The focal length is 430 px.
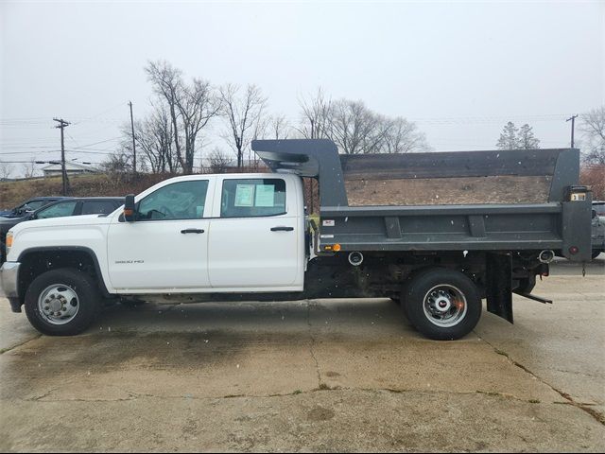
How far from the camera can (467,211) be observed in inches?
189

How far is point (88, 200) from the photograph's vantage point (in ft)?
35.1

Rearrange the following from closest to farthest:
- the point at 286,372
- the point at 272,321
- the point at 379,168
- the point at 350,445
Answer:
the point at 350,445 < the point at 286,372 < the point at 379,168 < the point at 272,321

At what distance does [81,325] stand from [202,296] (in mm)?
1510

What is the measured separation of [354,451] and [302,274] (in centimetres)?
253

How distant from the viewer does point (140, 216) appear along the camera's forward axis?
5.18m

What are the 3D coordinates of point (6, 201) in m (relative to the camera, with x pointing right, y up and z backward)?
(-34.16, 2.89, -49.78)

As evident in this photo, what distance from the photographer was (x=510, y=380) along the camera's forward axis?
3.96m

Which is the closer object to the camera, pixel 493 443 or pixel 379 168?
pixel 493 443

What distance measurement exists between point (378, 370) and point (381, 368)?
59 millimetres

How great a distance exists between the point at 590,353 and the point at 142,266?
5.15 metres

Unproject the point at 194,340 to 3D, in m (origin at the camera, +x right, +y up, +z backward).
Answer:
(-1.30, -1.35, -5.18)

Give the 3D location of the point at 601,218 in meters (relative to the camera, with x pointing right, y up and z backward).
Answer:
(8.05, 0.22, -11.62)

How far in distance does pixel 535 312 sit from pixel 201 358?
4899 millimetres

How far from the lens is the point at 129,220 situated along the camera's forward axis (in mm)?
5117

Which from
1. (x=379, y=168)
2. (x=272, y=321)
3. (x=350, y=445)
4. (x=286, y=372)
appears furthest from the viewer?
(x=272, y=321)

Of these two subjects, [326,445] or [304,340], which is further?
[304,340]

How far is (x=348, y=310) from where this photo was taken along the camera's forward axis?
6.51 metres

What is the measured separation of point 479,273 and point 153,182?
48.5 meters

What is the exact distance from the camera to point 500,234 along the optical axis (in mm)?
4852

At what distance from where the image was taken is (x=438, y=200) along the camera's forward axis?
195 inches

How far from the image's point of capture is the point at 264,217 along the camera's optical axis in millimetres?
5172

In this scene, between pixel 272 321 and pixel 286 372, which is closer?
pixel 286 372
